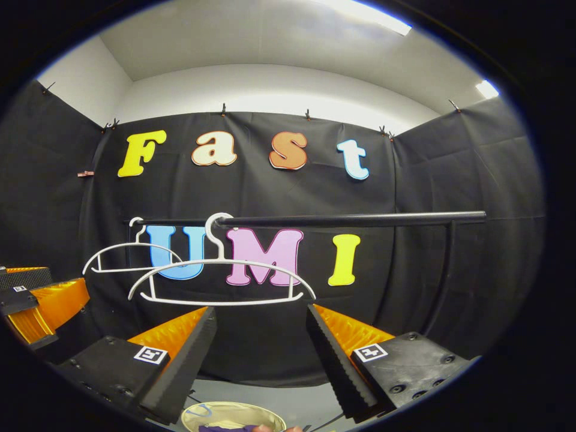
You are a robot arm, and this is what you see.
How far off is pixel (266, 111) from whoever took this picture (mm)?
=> 1109 millimetres
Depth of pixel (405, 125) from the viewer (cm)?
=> 154.1 centimetres
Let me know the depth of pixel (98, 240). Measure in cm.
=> 66.3 centimetres
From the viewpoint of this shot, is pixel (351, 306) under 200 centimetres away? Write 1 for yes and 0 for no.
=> 1
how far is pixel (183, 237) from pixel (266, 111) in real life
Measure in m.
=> 1.028 metres
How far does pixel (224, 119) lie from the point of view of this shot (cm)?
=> 94.8 centimetres
